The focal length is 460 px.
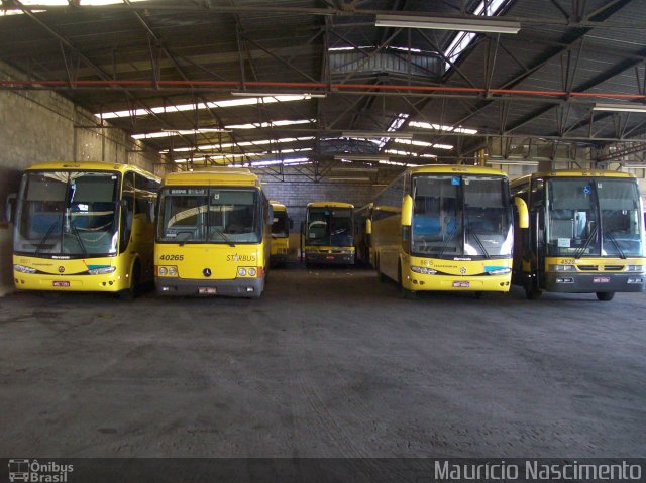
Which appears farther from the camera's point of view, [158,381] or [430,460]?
[158,381]

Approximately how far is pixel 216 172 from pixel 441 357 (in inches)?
286

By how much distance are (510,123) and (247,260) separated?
655 inches

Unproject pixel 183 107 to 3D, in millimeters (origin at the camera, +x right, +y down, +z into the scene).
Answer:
(-5737, -5509, 18953)

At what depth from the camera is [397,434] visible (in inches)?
161

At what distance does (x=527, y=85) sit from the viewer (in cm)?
1655

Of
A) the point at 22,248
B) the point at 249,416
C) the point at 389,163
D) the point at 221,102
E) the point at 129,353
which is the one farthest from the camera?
the point at 389,163

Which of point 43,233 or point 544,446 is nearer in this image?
point 544,446

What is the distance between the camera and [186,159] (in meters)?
29.7

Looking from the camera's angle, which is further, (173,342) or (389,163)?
(389,163)

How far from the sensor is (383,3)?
12.9 m

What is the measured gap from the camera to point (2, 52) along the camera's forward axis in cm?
1191

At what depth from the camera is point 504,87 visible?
55.0 feet

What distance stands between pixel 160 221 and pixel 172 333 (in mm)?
3331

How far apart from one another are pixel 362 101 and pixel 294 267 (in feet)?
31.5

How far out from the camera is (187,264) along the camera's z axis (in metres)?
10.2

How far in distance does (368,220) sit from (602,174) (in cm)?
1274

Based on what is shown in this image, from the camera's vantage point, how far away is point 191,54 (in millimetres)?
13812

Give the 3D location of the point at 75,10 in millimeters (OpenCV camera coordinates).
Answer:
(-4870, -4543, 9078)

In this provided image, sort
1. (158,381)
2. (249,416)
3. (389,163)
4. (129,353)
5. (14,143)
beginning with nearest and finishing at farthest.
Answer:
(249,416), (158,381), (129,353), (14,143), (389,163)

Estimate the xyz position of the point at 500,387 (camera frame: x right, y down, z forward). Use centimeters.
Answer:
(206, 170, 538)

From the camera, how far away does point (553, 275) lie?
10.9 m

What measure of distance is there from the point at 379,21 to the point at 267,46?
6076mm
